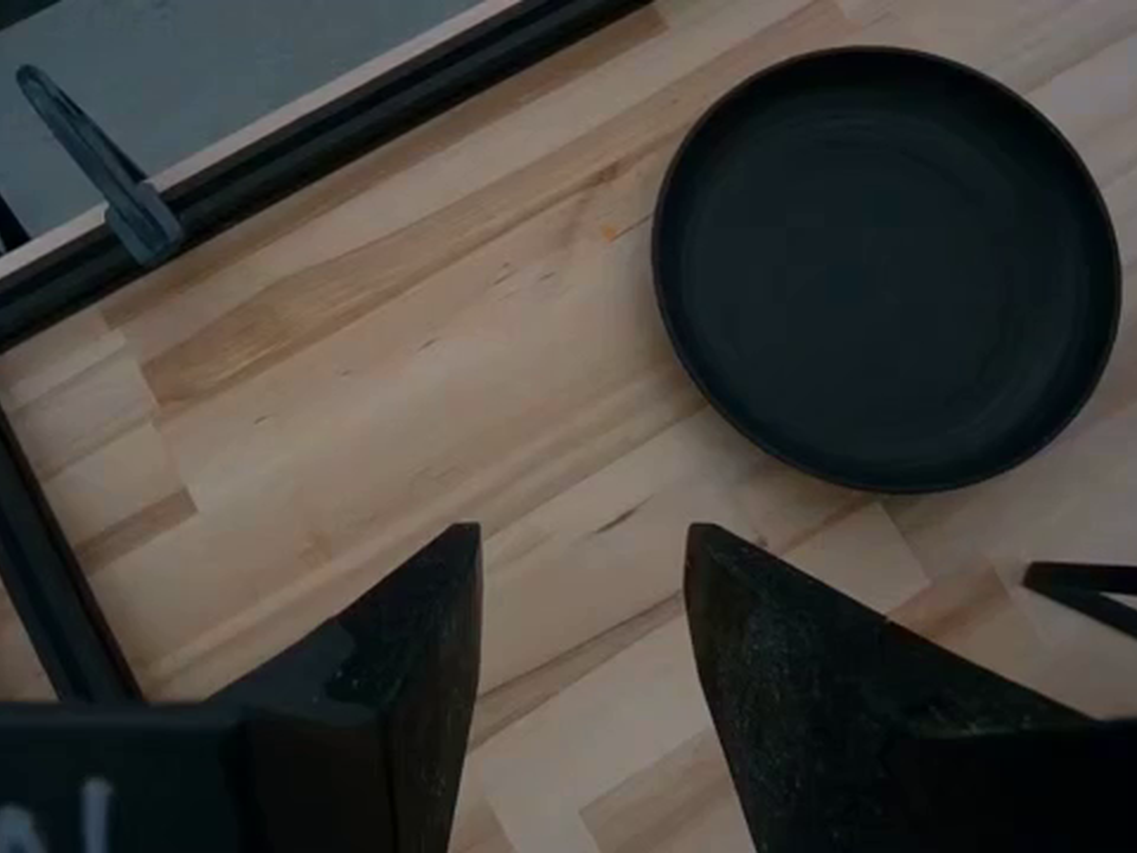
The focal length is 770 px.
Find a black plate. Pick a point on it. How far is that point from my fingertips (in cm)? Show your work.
Where the fingertips would meet: pixel (596, 568), depth ≈ 11.0 cm
Black plate: pixel (887, 268), depth ≈ 33.9 cm
Forward = object depth - fingertip depth = 33.9 - 11.0 = 22.9 cm
Right of the fingertips ≈ 15.0 cm
Down from the fingertips ≈ -9.3 cm
Total distance = sqrt(forward^2 + right^2 + down^2) = sqrt(22.9^2 + 15.0^2 + (-9.3)^2) = 28.9 cm
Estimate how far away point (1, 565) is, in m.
0.306
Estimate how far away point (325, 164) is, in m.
0.350
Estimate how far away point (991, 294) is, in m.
0.336
